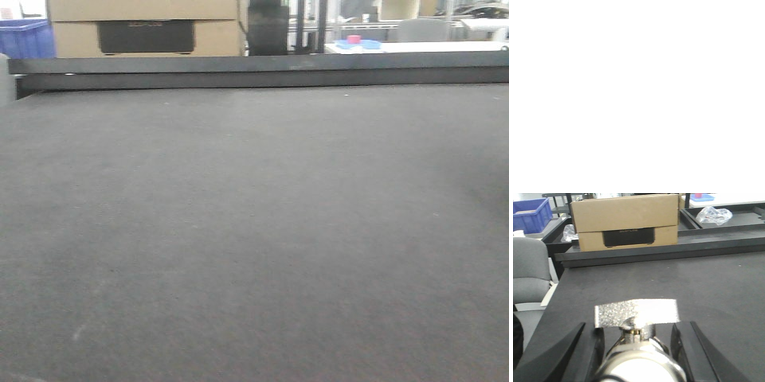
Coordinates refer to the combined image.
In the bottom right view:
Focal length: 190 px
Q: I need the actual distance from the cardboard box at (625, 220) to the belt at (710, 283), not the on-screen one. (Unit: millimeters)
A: 459
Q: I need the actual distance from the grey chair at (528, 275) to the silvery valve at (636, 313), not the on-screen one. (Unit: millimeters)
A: 1227
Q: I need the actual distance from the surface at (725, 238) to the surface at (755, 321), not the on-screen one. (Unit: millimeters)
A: 647
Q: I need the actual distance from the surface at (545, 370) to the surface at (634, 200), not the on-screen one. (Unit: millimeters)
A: 866
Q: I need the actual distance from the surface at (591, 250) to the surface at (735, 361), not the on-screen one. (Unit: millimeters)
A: 733
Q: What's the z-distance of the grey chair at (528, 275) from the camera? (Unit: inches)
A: 45.4
